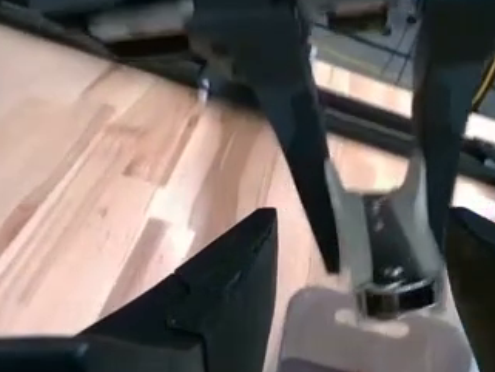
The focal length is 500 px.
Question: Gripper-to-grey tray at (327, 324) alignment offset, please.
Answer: 0.6 cm to the left and 20.5 cm down to line up with the grey tray at (327, 324).

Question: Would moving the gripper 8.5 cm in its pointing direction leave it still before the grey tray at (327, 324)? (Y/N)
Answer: Y

